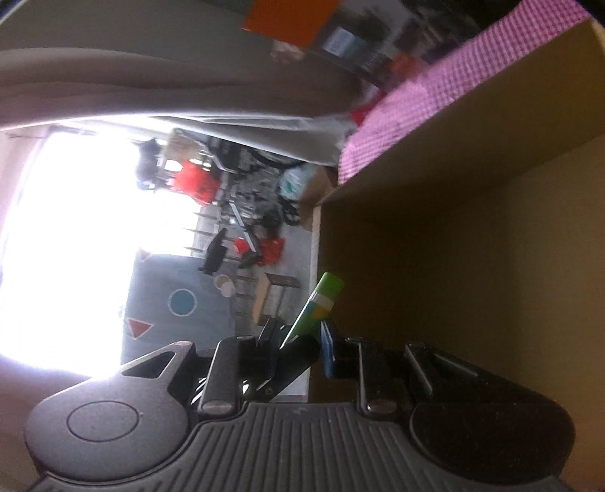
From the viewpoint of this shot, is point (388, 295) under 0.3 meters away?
yep
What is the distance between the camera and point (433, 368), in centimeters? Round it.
~7 centimeters
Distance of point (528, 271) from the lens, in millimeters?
~138 millimeters
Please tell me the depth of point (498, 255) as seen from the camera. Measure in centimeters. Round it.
~16 centimeters
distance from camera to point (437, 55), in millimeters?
~577 millimeters
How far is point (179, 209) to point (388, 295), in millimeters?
~2064 millimeters
